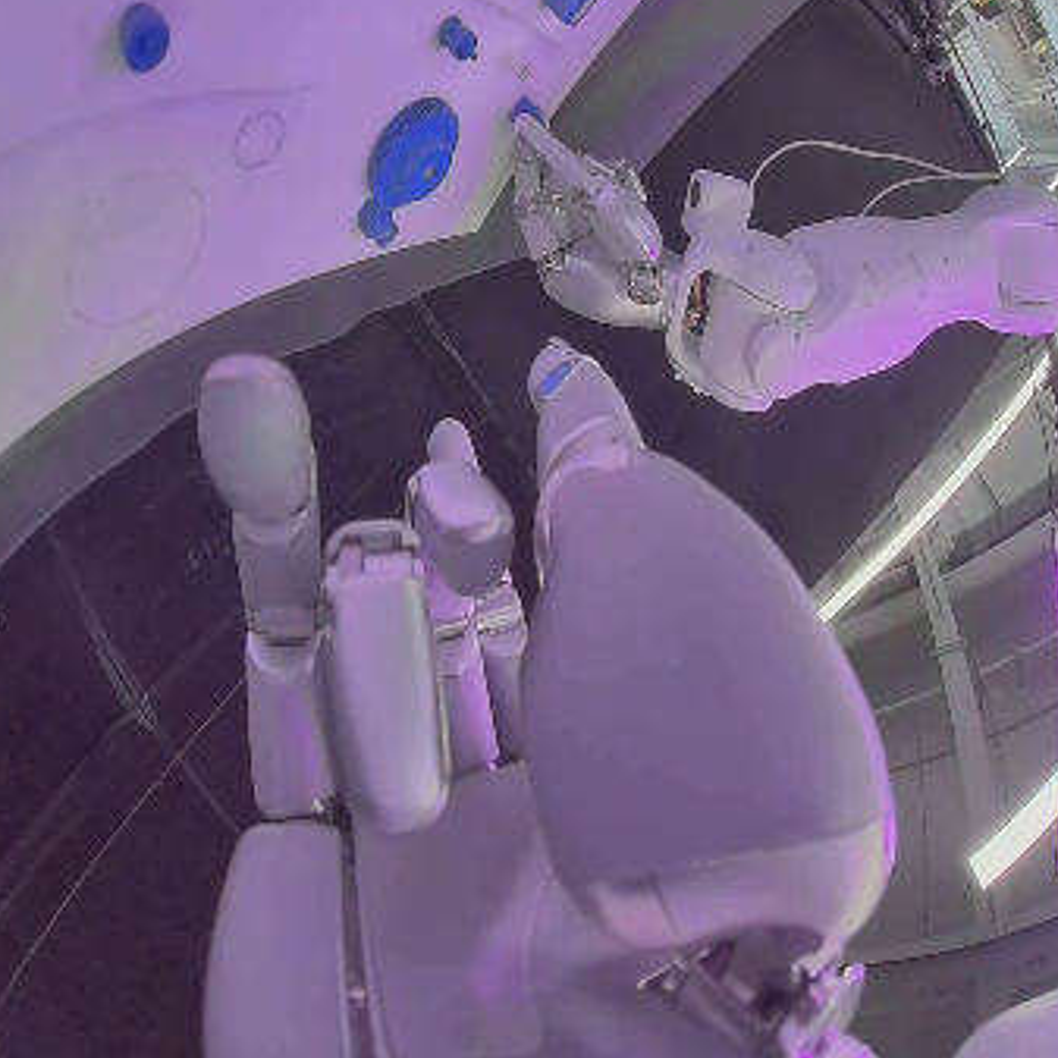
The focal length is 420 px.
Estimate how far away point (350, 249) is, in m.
0.237
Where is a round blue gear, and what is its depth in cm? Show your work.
Location: (415, 149)
Endpoints: (387, 206), (439, 102)
Apparent span = √((439 - 387)² + (206 - 102)²) = 116 px
Real span ≈ 5.7 cm
Depth = focal length · real span / apparent span = 420 · 5.7 / 116 = 20.6 cm
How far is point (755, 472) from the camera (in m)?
1.075
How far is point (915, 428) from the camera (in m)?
1.028
